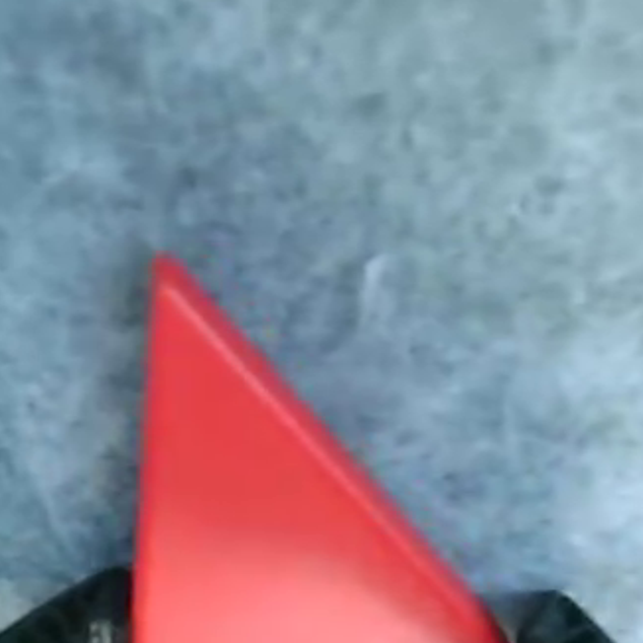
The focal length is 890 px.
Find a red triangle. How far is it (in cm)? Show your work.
Location: (304, 634)
Endpoints: (136, 569), (465, 587)
Span in the image = sqrt((465 - 136)^2 + (587 - 569)^2) = 329 px
True span ≈ 4.0 cm
Distance = focal length * true span / span in the image = 890 * 4.0 / 329 = 10.8 cm
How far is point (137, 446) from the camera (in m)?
0.11
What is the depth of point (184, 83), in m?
0.09
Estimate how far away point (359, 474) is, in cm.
10.3
